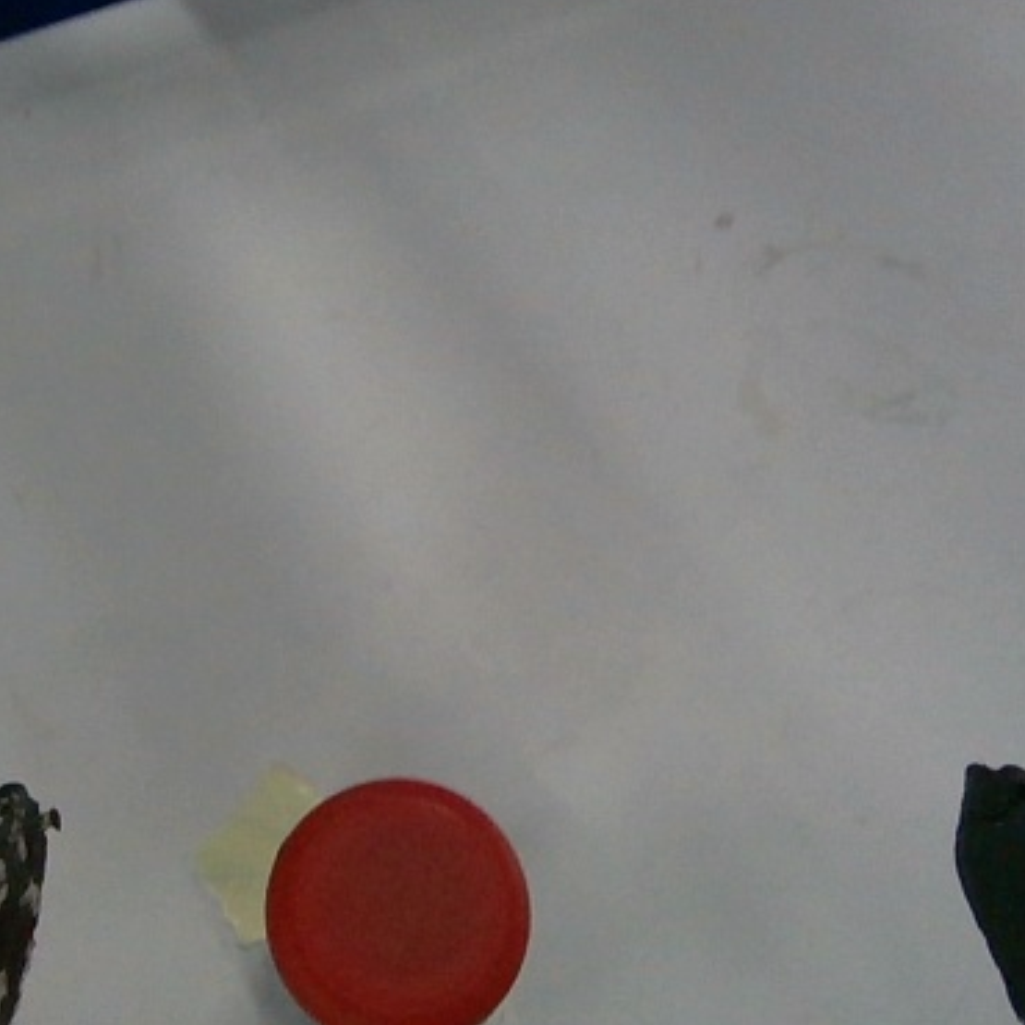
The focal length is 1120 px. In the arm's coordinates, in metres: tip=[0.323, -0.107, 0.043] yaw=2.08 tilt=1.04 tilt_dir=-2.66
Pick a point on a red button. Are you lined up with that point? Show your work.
Red button: pixel (394, 912)
Where the gripper would land if it went straight down: (469, 954)
Gap right in the picture ≈ -0.010 m
Gap up in the picture ≈ 0.006 m
Picture right, in the arm's axes = (cos(yaw), sin(yaw)) = (cos(2.08), sin(2.08)) = (-0.487, 0.873)
Picture up, in the arm's axes = (-sin(yaw), cos(yaw)) = (-0.873, -0.487)
Move = gap right × picture right + gap up × picture up = -0.010 × (-0.487, 0.873) + 0.006 × (-0.873, -0.487) = (0.000, -0.012) m
Goal = tip + move = (0.323, -0.107) + (0.000, -0.012) = (0.323, -0.119) m
Length of the move = √(0.000² + (-0.012)²) = 0.012 m
Lined up (within 0.02 m)? 0.012 < 0.02, so yes
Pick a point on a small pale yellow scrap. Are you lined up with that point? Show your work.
Small pale yellow scrap: pixel (242, 849)
Where the gripper would land if it went straight down: (469, 954)
Gap right in the picture ≈ -0.041 m
Gap up in the picture ≈ 0.035 m
Picture right, in the arm's axes = (cos(yaw), sin(yaw)) = (cos(2.08), sin(2.08)) = (-0.487, 0.873)
Picture up, in the arm's axes = (-sin(yaw), cos(yaw)) = (-0.873, -0.487)
Move = gap right × picture right + gap up × picture up = -0.041 × (-0.487, 0.873) + 0.035 × (-0.873, -0.487) = (-0.011, -0.053) m
Goal = tip + move = (0.323, -0.107) + (-0.011, -0.053) = (0.312, -0.160) m
Length of the move = √((-0.011)² + (-0.053)²) = 0.054 m
Lined up (within 0.02 m)? 0.054 ≥ 0.02, so no
